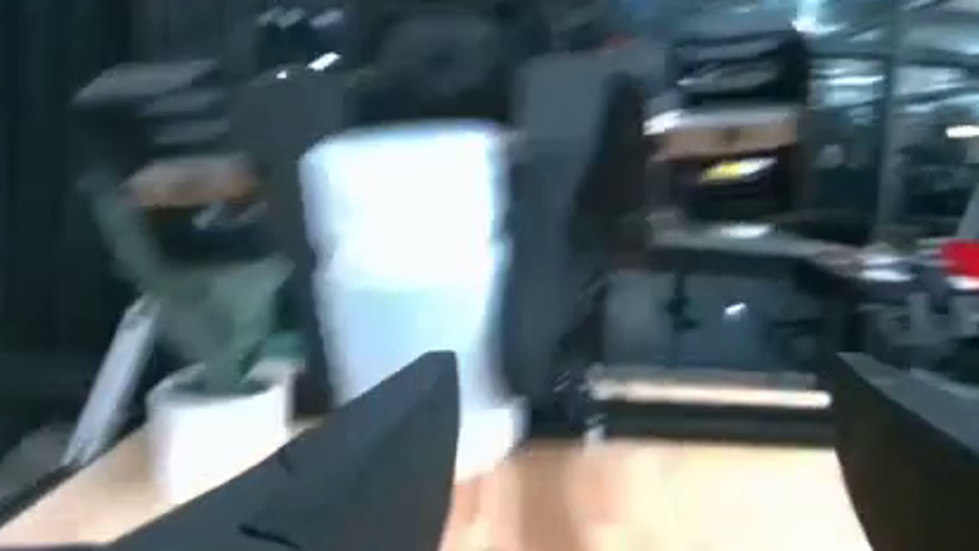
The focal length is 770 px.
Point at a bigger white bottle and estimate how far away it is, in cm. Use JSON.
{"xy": [405, 185], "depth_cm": 13.5}
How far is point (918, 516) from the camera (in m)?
0.083
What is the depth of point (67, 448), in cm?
61.9
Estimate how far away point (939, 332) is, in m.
3.381
